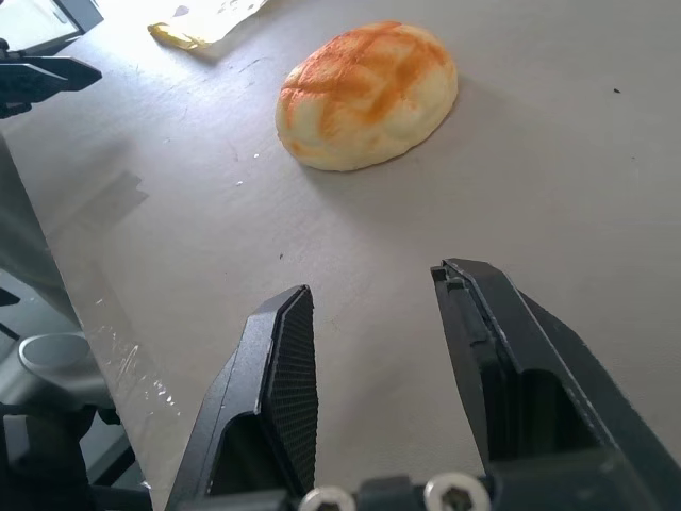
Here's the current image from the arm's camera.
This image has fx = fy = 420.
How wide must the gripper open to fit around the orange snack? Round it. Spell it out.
Eight centimetres
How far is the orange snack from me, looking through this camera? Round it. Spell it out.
Eighteen centimetres
